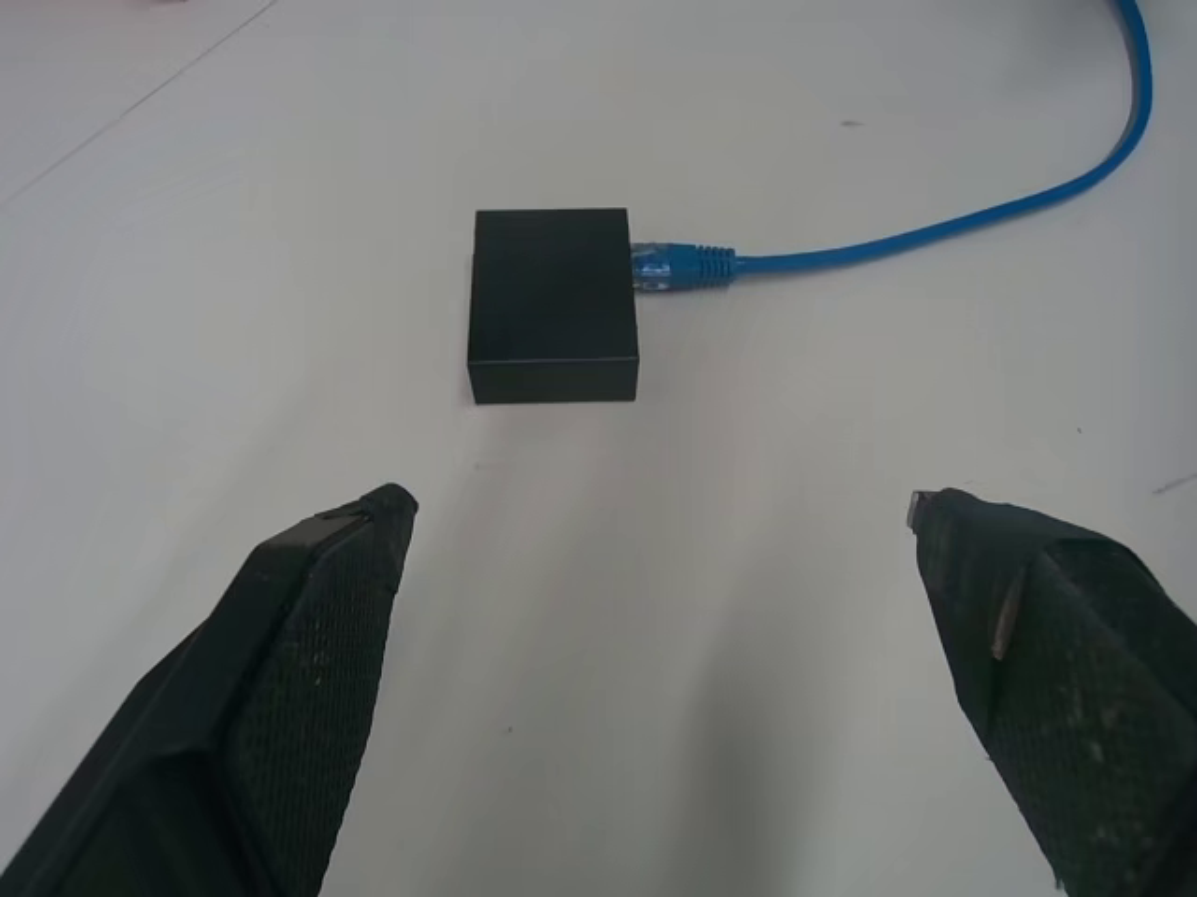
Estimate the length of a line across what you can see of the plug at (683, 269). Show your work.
Physical span ~ 1.3 cm
Edge pixels: (683, 243), (683, 290)
Span in the image = 290 - 243 = 47 px
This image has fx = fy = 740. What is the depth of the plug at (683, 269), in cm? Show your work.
Depth = focal length * physical span / span in the image = 740 * 1.3 / 47 = 20.5 cm
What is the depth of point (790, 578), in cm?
17.7
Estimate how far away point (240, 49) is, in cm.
29.2
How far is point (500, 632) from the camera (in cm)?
17.0
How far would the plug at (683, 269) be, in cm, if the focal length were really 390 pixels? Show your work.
Depth = focal length * physical span / span in the image = 390 * 1.3 / 47 = 10.8 cm
